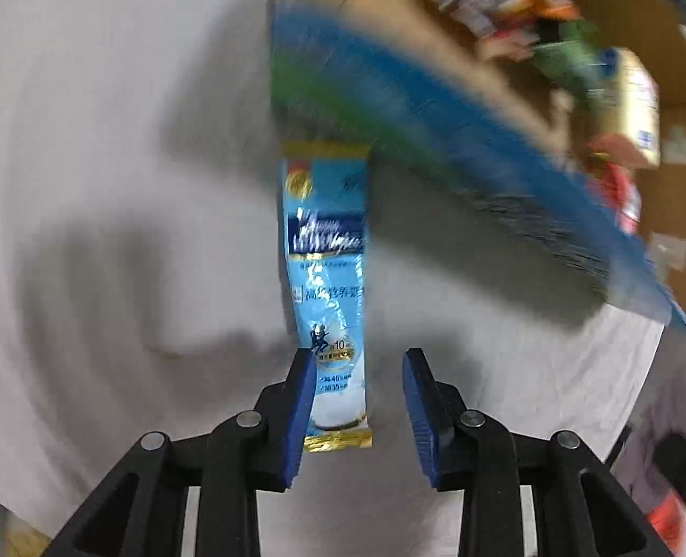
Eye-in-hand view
**How far is the point at (x=269, y=349) from me, looking through this camera, in millimetres? Digits only.**
162

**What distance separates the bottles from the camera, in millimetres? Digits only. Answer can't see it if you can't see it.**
can't see it

**Locate a blue stick sachet with one point. Answer can't see it if you can't see it.**
(x=327, y=283)

